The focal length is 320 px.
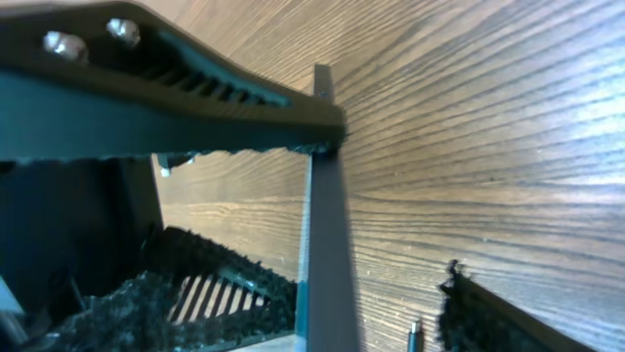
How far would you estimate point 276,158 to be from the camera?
36.9cm

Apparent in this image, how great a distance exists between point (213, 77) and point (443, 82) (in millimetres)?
178

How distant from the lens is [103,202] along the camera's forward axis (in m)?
0.111

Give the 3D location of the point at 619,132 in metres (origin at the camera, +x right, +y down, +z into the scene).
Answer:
(0.146, -0.020, 0.148)

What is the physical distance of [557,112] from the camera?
0.545 ft

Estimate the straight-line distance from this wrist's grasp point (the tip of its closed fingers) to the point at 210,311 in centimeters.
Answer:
4.7

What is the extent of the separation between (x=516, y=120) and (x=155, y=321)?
0.656 feet

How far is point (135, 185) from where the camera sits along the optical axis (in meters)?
0.123

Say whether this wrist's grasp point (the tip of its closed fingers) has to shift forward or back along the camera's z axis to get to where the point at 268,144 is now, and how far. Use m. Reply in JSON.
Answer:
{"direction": "back", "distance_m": 0.024}

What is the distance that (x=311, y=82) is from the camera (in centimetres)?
31.7

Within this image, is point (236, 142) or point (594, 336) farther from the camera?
point (594, 336)

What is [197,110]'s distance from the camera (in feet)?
0.205

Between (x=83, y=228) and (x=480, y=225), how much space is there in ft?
0.672

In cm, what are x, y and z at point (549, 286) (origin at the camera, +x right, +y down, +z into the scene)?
(13.1, 6.1, 17.1)

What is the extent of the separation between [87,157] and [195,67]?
0.122 feet

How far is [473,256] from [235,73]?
18.9cm

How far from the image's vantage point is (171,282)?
12.6 centimetres

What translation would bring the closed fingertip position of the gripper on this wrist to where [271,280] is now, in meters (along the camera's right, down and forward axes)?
(-0.016, 0.009, 0.037)

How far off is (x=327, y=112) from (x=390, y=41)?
0.198m

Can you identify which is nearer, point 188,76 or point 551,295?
point 188,76

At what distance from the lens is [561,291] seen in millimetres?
167

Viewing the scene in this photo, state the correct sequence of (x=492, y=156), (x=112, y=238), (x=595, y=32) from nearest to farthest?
1. (x=112, y=238)
2. (x=595, y=32)
3. (x=492, y=156)

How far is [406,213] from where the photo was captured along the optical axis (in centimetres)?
23.8

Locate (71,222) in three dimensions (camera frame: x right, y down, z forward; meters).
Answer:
(-0.071, 0.014, 0.094)

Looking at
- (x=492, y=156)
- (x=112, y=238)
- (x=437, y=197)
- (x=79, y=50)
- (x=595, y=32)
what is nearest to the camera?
(x=79, y=50)

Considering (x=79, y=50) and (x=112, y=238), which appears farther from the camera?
(x=112, y=238)

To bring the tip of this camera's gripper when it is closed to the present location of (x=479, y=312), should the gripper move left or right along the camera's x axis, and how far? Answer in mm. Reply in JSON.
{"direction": "right", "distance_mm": 42}
